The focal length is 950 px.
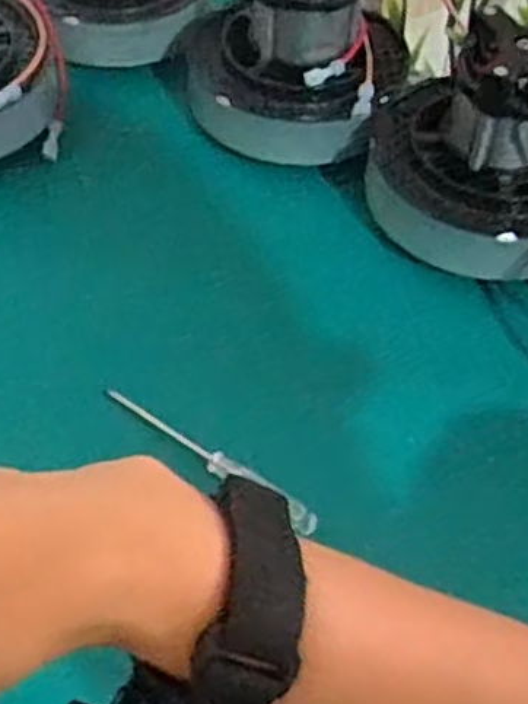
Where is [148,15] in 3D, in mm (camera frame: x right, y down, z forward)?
(-73, -213, 589)

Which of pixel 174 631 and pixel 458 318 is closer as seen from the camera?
pixel 174 631

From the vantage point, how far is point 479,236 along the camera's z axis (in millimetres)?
472

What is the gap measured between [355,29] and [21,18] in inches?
7.93

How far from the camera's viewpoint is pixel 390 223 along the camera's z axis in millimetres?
507

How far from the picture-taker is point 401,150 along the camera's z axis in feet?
1.636

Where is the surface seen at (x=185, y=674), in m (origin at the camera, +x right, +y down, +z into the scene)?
(-0.020, 0.082, 0.244)

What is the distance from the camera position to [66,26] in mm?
565

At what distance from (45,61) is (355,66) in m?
0.176

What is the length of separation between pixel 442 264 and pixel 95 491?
0.975 ft

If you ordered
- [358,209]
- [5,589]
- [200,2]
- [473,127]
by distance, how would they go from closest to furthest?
1. [5,589]
2. [473,127]
3. [358,209]
4. [200,2]

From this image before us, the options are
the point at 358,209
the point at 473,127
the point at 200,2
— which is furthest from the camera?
the point at 200,2

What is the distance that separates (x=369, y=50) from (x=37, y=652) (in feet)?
1.343

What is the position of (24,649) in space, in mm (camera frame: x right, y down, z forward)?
(-58, 72, 231)

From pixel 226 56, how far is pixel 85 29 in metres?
0.097

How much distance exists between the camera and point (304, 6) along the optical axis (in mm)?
502

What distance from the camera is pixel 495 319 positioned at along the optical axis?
1.612ft

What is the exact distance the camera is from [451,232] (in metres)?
0.483

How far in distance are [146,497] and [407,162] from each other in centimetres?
30.3

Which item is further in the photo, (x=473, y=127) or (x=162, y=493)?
(x=473, y=127)

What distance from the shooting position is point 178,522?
0.806 feet

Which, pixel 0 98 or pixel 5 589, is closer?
pixel 5 589

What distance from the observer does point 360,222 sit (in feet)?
1.712
